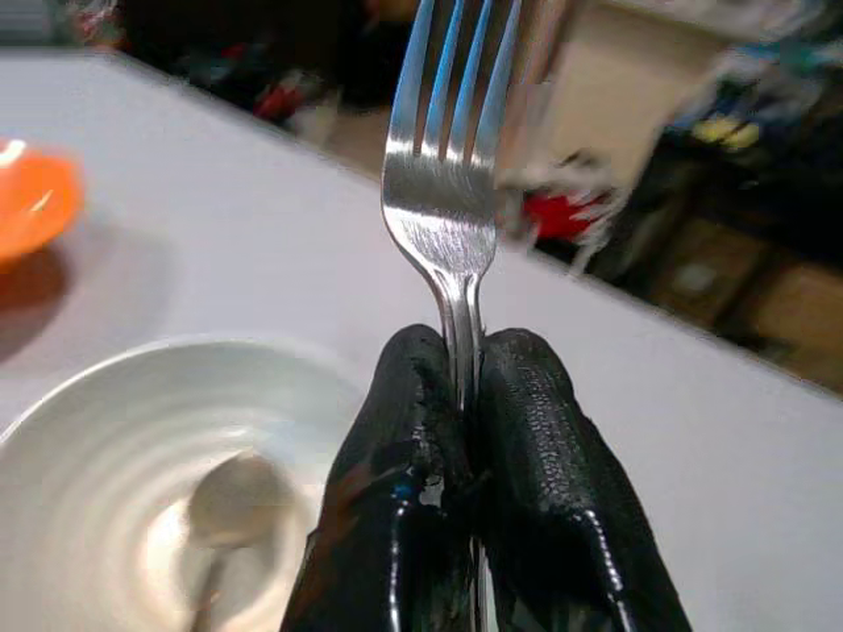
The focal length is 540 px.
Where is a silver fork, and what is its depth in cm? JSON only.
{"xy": [437, 200], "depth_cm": 11.6}
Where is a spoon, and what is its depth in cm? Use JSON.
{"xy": [232, 510], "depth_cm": 23.3}
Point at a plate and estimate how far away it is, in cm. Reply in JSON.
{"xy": [103, 464], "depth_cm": 22.5}
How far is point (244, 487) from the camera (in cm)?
24.2
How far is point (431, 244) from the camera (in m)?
0.112
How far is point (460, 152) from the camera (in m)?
0.119
